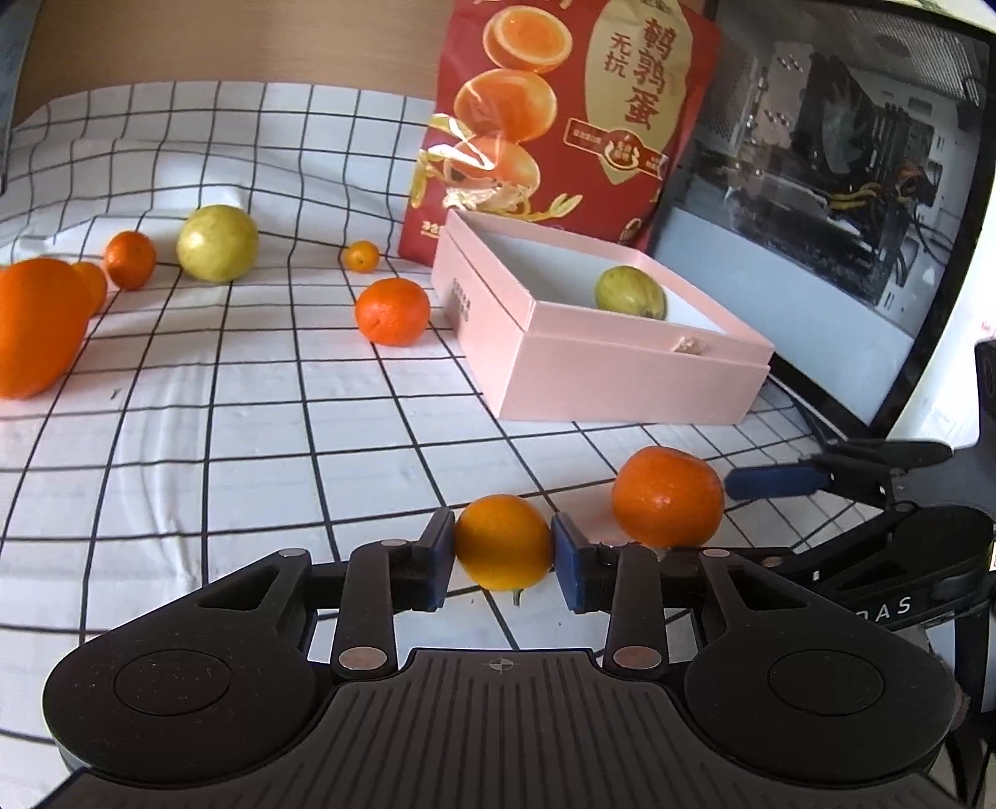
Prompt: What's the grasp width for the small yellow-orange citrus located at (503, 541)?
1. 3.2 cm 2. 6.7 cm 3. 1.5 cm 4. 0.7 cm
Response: 1

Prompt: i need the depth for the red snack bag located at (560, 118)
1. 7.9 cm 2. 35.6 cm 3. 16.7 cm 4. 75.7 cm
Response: 2

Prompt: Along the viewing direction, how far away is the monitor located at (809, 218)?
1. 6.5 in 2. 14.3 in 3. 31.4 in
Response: 2

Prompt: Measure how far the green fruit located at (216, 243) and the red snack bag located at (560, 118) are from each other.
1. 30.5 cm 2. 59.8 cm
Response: 1

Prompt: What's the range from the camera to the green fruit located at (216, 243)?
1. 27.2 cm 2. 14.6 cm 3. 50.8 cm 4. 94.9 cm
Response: 1

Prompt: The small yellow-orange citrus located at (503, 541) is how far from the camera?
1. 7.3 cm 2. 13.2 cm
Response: 2

